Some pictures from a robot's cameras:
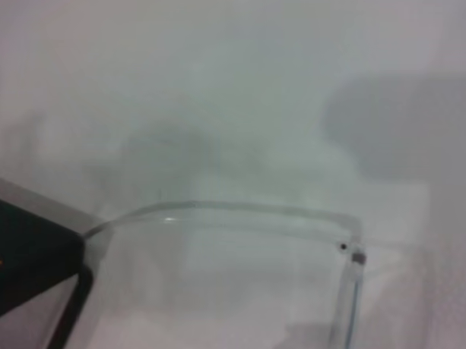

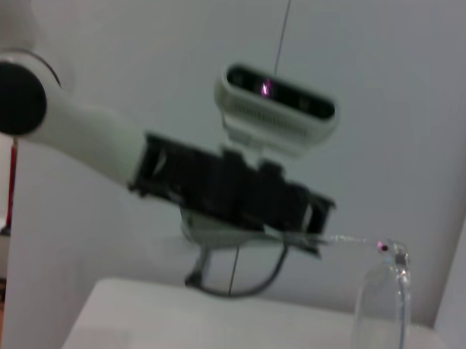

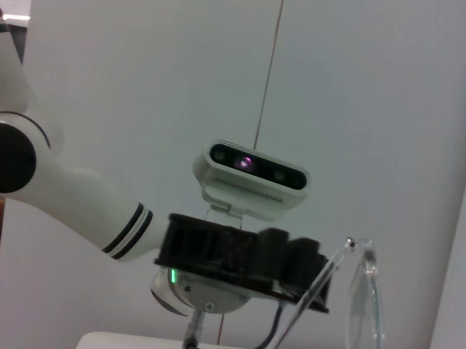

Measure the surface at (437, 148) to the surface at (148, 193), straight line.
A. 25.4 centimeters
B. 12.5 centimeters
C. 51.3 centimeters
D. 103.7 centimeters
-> C. 51.3 centimeters
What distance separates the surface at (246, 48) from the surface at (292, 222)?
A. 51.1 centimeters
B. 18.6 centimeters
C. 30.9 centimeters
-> C. 30.9 centimeters
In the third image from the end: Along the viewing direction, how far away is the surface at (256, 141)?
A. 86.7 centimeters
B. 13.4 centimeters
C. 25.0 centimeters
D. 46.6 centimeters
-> C. 25.0 centimeters
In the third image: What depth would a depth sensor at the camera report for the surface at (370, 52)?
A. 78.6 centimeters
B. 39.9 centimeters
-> A. 78.6 centimeters
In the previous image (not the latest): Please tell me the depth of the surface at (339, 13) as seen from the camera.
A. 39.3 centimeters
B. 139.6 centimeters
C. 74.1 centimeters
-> C. 74.1 centimeters
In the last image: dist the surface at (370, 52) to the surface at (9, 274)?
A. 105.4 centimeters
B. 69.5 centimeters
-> B. 69.5 centimeters
